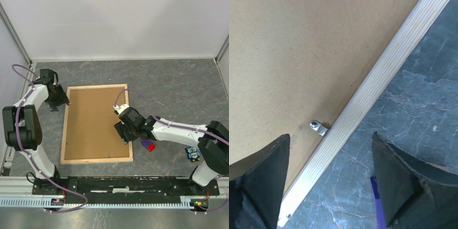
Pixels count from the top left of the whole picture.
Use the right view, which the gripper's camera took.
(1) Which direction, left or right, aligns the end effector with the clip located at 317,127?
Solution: Left.
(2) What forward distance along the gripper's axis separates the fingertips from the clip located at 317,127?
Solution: 24 millimetres.
